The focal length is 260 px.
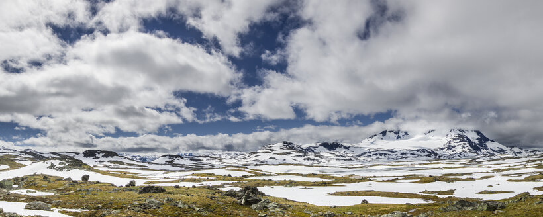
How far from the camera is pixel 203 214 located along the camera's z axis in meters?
33.2

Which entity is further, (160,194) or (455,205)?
(160,194)

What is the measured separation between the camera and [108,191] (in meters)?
52.1

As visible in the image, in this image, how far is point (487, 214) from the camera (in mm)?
31375

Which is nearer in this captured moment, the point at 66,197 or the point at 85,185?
the point at 66,197

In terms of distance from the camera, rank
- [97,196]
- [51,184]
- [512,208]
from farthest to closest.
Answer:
[51,184], [97,196], [512,208]

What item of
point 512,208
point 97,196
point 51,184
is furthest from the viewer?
point 51,184

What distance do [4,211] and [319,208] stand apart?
4258 cm

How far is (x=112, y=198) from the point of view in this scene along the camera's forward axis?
3844 centimetres

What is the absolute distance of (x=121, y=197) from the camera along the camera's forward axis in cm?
3962

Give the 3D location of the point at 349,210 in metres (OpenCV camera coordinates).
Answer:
(14.51, 19.08, 47.69)

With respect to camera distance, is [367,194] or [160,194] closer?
[160,194]

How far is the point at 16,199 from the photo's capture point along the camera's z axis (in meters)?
31.8

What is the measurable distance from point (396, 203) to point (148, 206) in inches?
2174

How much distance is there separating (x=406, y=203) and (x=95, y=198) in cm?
6334

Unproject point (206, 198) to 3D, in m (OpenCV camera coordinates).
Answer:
(-11.32, 15.57, 44.38)

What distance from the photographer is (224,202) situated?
42.6 metres

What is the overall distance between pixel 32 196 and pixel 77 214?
17055 millimetres

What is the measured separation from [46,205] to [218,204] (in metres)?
21.0

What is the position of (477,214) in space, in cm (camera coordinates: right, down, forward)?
(2605, 1338, 3241)

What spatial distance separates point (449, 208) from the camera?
38.8 metres

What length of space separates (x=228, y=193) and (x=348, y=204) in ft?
95.3

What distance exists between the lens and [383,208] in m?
51.0
